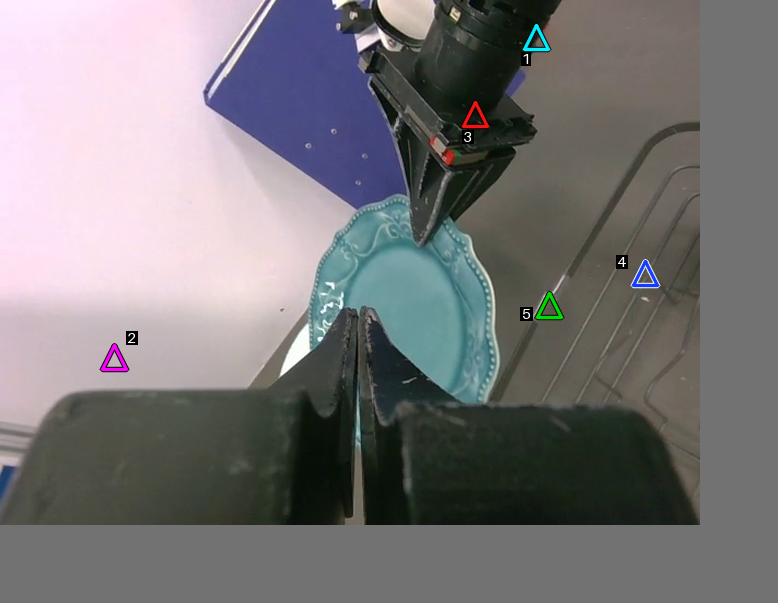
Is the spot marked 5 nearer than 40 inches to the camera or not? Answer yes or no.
yes
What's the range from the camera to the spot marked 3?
roughly 9.6 inches
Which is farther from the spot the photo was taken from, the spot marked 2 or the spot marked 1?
the spot marked 2
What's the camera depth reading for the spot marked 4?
roughly 14.3 inches
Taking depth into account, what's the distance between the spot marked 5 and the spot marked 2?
roughly 23.4 inches
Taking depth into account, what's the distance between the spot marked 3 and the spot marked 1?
roughly 1.9 inches
